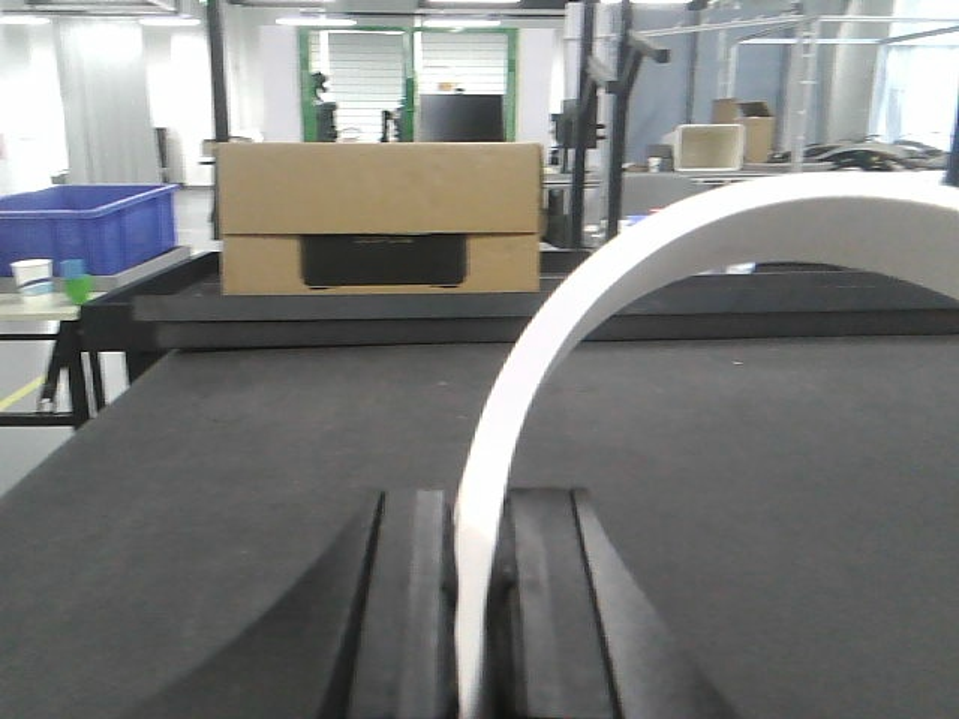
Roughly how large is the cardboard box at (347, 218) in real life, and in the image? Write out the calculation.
True size ≈ 44.3 cm
Opposite edges: (221, 219), (540, 217)
Apparent size = √((540 − 221)² + (219 − 217)²) = 319 px
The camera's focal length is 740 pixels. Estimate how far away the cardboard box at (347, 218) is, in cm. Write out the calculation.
Depth = focal length × true size ÷ apparent size = 740 × 44.3 ÷ 319 = 102.8 cm
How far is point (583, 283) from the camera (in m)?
0.13
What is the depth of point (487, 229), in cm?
102.9
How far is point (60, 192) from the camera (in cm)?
182.1
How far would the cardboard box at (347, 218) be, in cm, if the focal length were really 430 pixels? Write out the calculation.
Depth = focal length × true size ÷ apparent size = 430 × 44.3 ÷ 319 = 59.7 cm
